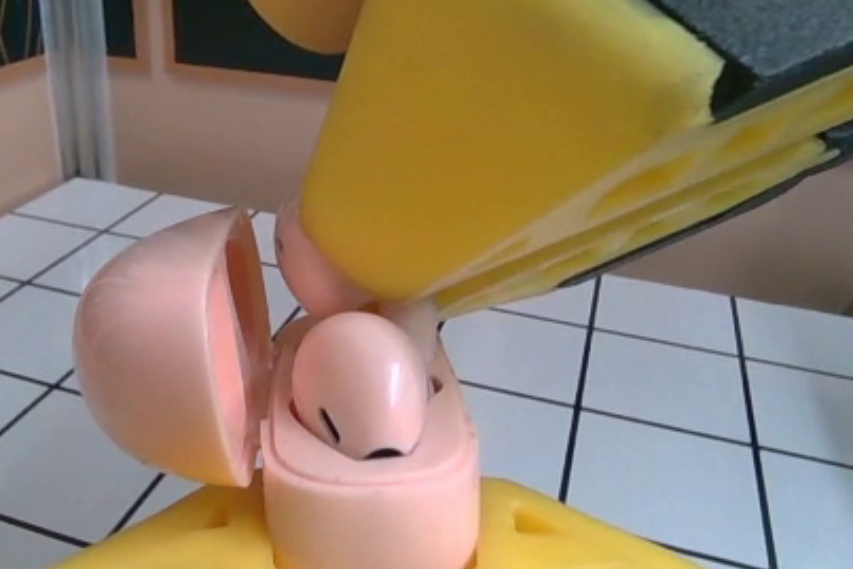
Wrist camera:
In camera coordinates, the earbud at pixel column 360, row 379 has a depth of seven centimetres.
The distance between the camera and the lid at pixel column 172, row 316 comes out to seven centimetres.
